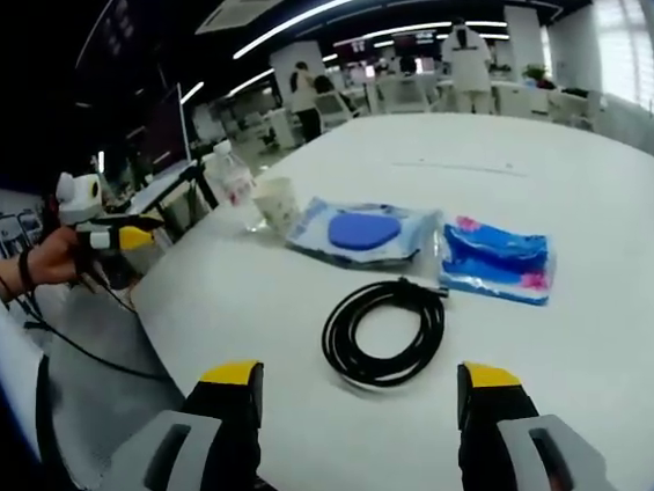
Figure out whether the spot at (331,285) or the spot at (521,278) is nearer the camera.
the spot at (521,278)
Does the camera see the spot at (338,68) at a greater distance than the spot at (170,361)?
yes
In this picture, how far from the camera is the spot at (497,397)?
6.1 centimeters
